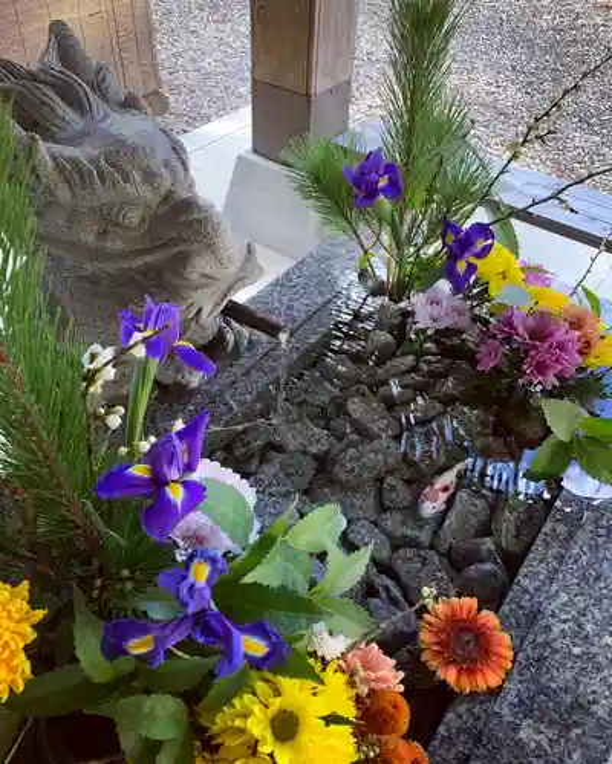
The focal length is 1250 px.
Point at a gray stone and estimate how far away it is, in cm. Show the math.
Pixel: (346, 497)
Endpoints: (311, 483), (377, 509)
Size in pixels = sqrt((377 - 311)^2 + (509 - 483)^2) = 71 px
Real size ≈ 7.5 cm
Distance from the camera = focal length * real size / size in pixels = 1250 * 7.5 / 71 = 132.0 cm
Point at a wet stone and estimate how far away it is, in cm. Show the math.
Pixel: (462, 521)
Endpoints: (436, 550), (482, 498)
Size in pixels = sqrt((482 - 436)^2 + (550 - 498)^2) = 69 px
Real size ≈ 7.2 cm
Distance from the camera = focal length * real size / size in pixels = 1250 * 7.2 / 69 = 130.4 cm
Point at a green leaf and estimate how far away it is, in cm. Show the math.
Pixel: (58, 692)
Endpoints: (6, 703), (113, 683)
Size in pixels = sqrt((113 - 6)^2 + (703 - 683)^2) = 109 px
Real size ≈ 7.7 cm
Distance from the camera = focal length * real size / size in pixels = 1250 * 7.7 / 109 = 88.3 cm
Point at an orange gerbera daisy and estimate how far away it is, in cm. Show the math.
Pixel: (465, 645)
Endpoints: (433, 607), (499, 685)
Size in pixels = sqrt((499 - 433)^2 + (685 - 607)^2) = 102 px
Real size ≈ 9.2 cm
Distance from the camera = focal length * real size / size in pixels = 1250 * 9.2 / 102 = 112.7 cm
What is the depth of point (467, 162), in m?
1.439
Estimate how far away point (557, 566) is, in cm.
124.6
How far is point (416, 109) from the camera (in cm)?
139.1
